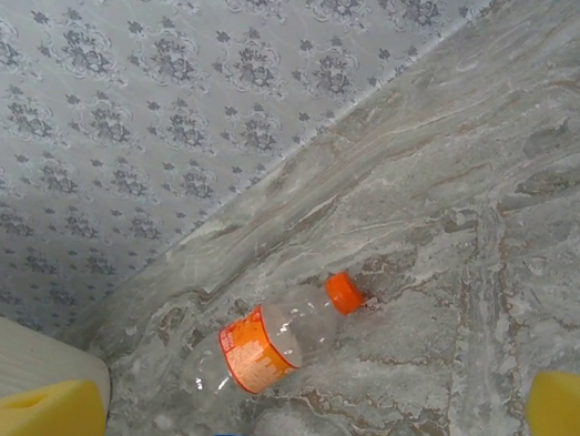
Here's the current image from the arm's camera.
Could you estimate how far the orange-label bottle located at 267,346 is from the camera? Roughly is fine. 317 mm
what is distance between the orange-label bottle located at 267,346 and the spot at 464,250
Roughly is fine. 158 mm
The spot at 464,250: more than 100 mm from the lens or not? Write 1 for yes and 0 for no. 1
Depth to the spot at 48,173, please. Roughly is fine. 563 mm
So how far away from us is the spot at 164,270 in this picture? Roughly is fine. 605 mm
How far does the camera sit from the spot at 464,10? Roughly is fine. 446 mm
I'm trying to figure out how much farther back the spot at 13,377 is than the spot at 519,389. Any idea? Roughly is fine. 223 mm
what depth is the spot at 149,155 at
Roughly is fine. 553 mm
